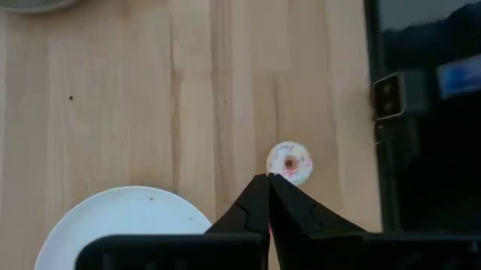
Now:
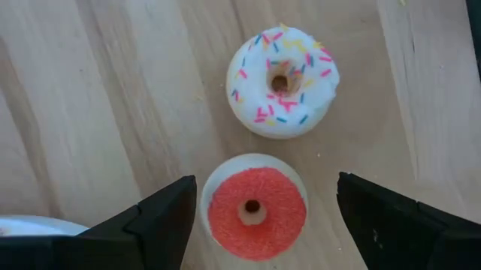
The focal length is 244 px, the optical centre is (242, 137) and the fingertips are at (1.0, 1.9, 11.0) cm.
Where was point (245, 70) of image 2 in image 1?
[276, 156]
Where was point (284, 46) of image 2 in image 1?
[293, 151]
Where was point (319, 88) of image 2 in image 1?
[304, 170]
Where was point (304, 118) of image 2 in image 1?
[296, 180]
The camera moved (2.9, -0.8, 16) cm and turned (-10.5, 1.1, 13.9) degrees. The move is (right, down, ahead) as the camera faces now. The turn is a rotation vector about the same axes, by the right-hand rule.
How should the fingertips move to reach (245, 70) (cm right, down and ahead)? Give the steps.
Same point in image 1: (276, 156)
Lens distortion: small
Without the rotation = (276, 156) rotated by (10.5, -1.1, -13.9) degrees = (270, 103)
Shift in y = 103 - 70 = 33 px
Pixels from centre = 103 - 137 = -34 px
Depth = (focal length * move down - pixels from centre * move ahead) / shift = (244 * (-0.8) - (-34) * 16) / 33 = (-195.2 - (-544)) / 33 = 348.8 / 33 = 10.6 cm
Right of the camera = (x - centre x) * depth / focal length = (245 - 242) * 10.6 / 244 = 0.1 cm
Down from the camera = (y - centre y) * depth / focal length = (70 - 137) * 10.6 / 244 = -2.9 cm
Offset = (right, down, depth) - fingertips = (0.1, -2.9, 10.6) - (1.0, 1.9, 11.0) = (-0.9, -4.8, -0.4) cm
Would closing now pinch that exact spot? no
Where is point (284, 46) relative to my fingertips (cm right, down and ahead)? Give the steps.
Same point in image 1: (293, 151)
Lens distortion: small
Without the rotation = (293, 151) rotated by (10.5, -1.1, -13.9) degrees = (285, 94)
Shift in y = 94 - 46 = 48 px
Pixels from centre = 94 - 137 = -43 px
Depth = (focal length * move down - pixels from centre * move ahead) / shift = (244 * (-0.8) - (-43) * 16) / 48 = (-195.2 - (-688)) / 48 = 492.8 / 48 = 10.3 cm
Right of the camera = (x - centre x) * depth / focal length = (284 - 242) * 10.3 / 244 = 1.8 cm
Down from the camera = (y - centre y) * depth / focal length = (46 - 137) * 10.3 / 244 = -3.8 cm
Offset = (right, down, depth) - fingertips = (1.8, -3.8, 10.3) - (1.0, 1.9, 11.0) = (0.8, -5.7, -0.7) cm
Would closing now pinch that exact spot? no
